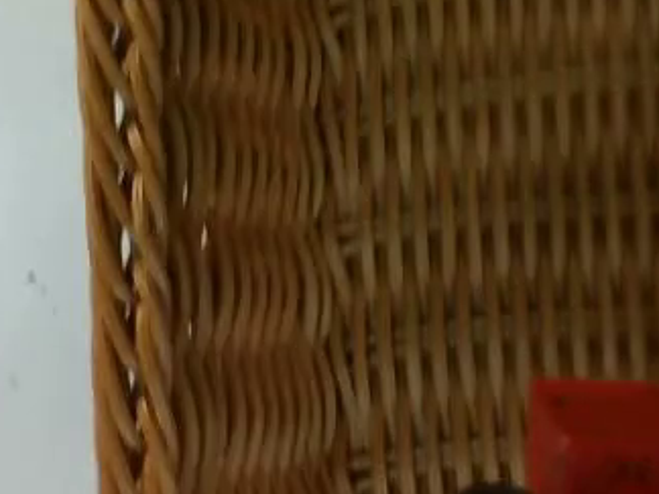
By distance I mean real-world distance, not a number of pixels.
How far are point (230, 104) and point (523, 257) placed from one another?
64 millimetres

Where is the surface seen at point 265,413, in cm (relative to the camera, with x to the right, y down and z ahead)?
(-1.2, 3.0, 22.3)

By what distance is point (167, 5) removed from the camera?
0.212 metres

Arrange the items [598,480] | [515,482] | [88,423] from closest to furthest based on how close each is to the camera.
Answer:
[598,480] → [515,482] → [88,423]

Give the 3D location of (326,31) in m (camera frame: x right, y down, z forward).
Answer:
(-0.001, -0.044, 0.253)

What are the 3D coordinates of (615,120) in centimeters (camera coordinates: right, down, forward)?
(5.5, -2.4, 24.0)

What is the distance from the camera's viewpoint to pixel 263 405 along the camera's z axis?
22.5 centimetres

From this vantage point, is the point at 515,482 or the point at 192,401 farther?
the point at 515,482

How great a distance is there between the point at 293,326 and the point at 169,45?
0.059 metres

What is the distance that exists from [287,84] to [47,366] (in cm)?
8.2

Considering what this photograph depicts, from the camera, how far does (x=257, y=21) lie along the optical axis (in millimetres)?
238

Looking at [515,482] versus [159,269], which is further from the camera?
[515,482]

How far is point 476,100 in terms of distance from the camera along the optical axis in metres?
0.246

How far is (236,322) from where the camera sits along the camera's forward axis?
0.219m

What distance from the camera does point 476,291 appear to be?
0.799 ft

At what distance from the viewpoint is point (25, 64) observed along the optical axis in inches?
10.91

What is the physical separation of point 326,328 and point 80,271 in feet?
0.197

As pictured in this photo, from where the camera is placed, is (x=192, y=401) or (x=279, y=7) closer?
(x=192, y=401)

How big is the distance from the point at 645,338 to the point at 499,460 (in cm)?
3.6

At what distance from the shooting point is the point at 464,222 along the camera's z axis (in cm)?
24.4

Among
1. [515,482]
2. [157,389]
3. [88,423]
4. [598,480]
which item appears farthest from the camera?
[88,423]

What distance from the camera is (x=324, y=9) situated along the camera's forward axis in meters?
0.254

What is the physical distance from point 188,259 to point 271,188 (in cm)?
3.3
